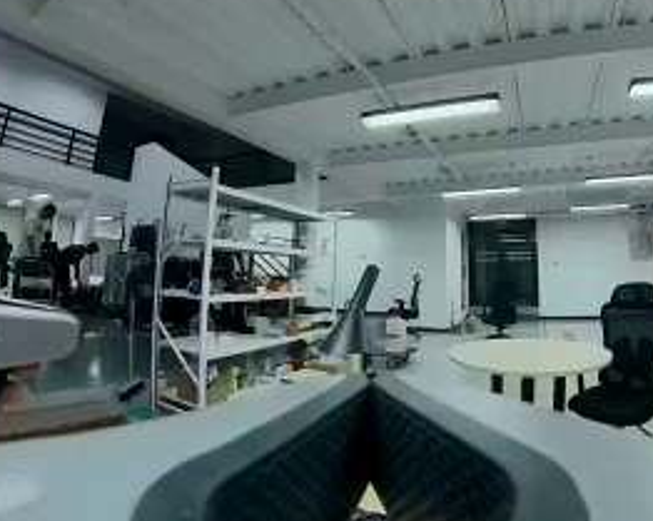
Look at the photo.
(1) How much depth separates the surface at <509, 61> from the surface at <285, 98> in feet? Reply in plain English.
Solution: The depth offset of the surface at <285, 98> relative to the surface at <509, 61> is 2.9ft.
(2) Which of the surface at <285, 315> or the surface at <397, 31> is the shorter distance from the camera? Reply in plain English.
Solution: Out of the surface at <285, 315> and the surface at <397, 31>, closest to the camera is the surface at <397, 31>.
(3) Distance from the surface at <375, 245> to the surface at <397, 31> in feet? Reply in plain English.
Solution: Straight-line distance, the surface at <397, 31> to the surface at <375, 245>: 10.8ft.
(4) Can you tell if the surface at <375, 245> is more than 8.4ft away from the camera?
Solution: Yes
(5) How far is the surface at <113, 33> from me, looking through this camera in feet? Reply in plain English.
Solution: The estimated depth of the surface at <113, 33> from the camera is 7.3ft.
